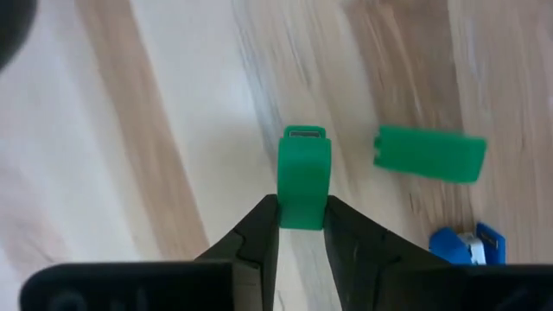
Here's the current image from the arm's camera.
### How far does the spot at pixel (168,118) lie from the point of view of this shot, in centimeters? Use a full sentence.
The range from the camera to the spot at pixel (168,118) is 14 cm.

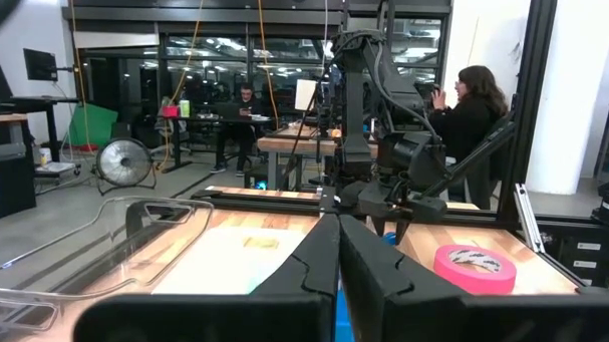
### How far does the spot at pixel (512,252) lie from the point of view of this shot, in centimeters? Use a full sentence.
The range from the camera to the spot at pixel (512,252) is 63 cm.

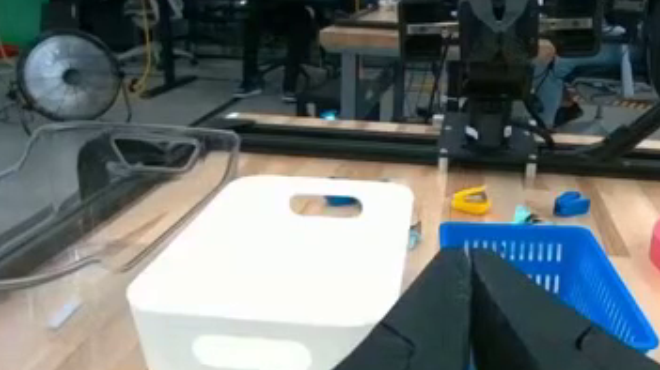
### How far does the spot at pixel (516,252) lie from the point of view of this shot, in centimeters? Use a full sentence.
The range from the camera to the spot at pixel (516,252) is 45 cm.

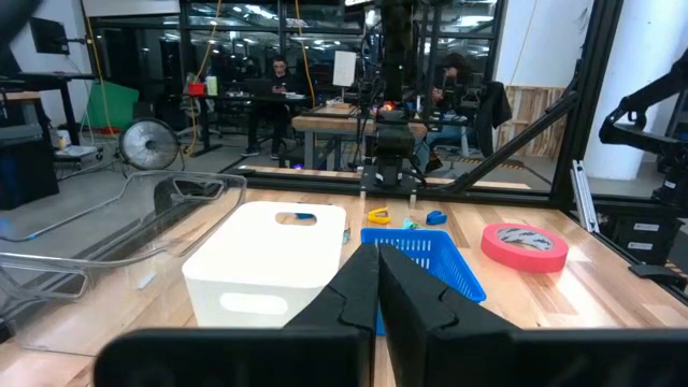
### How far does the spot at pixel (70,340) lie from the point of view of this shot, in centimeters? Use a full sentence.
The range from the camera to the spot at pixel (70,340) is 33 cm.

